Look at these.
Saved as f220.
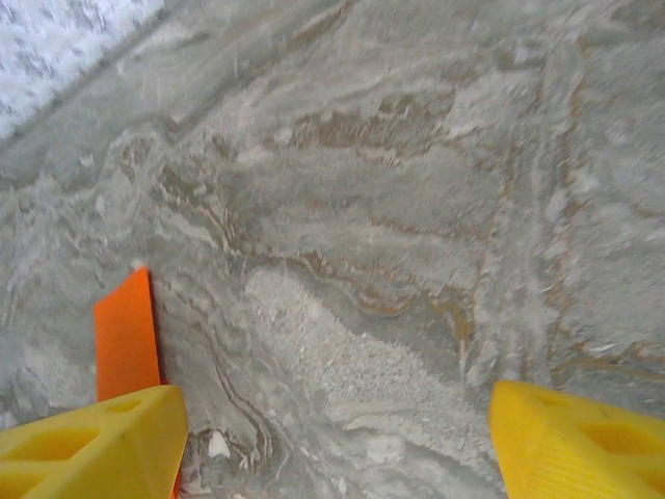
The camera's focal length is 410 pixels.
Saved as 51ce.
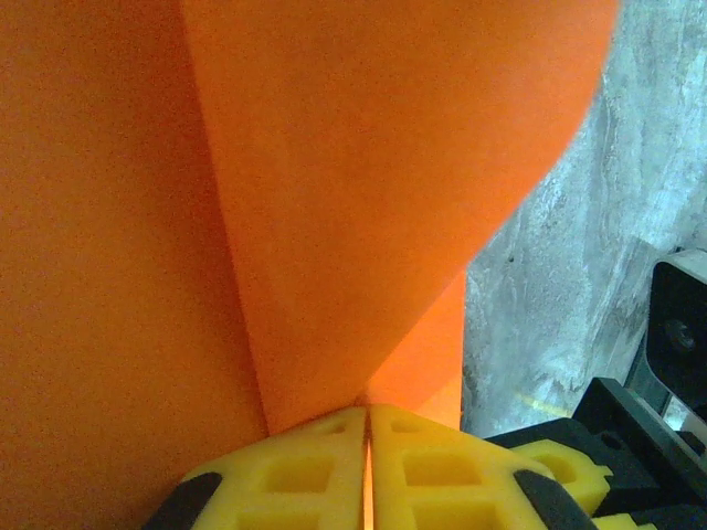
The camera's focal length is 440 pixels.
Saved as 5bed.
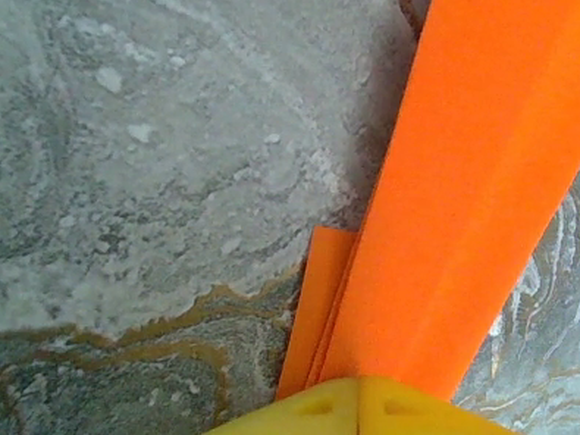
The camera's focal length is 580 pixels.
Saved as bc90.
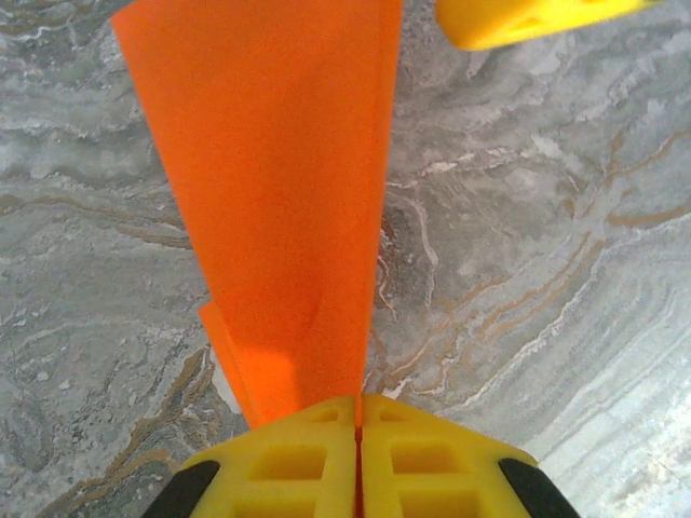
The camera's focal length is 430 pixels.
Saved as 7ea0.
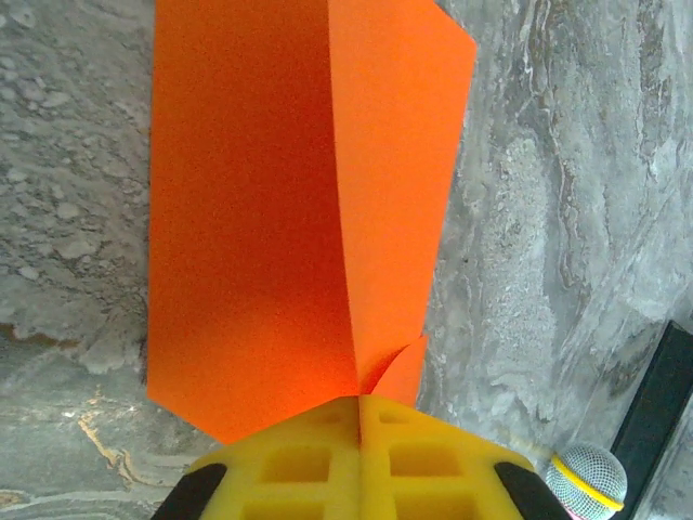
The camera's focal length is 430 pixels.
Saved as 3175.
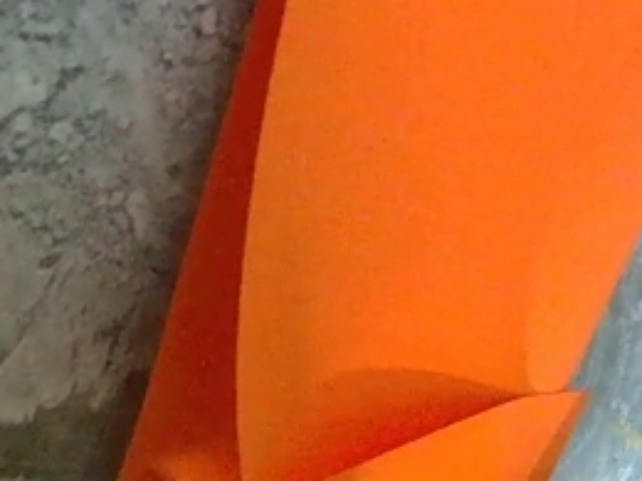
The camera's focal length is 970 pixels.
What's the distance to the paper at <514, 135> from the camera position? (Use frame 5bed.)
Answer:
0.086 m
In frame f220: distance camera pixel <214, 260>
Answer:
0.327 m
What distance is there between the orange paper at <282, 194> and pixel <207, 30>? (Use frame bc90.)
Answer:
0.065 m
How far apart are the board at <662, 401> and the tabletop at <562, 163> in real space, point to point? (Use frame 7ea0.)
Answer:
0.402 m
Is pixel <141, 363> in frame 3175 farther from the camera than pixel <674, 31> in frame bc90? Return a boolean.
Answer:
false
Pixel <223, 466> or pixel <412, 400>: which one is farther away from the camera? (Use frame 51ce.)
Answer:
pixel <412, 400>
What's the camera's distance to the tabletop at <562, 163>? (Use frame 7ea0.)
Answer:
0.198 m
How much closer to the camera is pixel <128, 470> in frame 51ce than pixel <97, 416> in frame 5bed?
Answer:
0.021 m
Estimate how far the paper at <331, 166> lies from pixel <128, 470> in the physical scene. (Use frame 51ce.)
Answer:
0.048 m
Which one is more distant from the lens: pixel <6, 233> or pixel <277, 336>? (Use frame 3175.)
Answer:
pixel <277, 336>
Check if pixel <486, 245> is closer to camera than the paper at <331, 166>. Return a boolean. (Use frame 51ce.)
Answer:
false
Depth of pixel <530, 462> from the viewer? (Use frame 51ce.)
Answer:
0.066 m
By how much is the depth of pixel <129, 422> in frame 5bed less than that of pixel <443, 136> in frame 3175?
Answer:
0.021 m
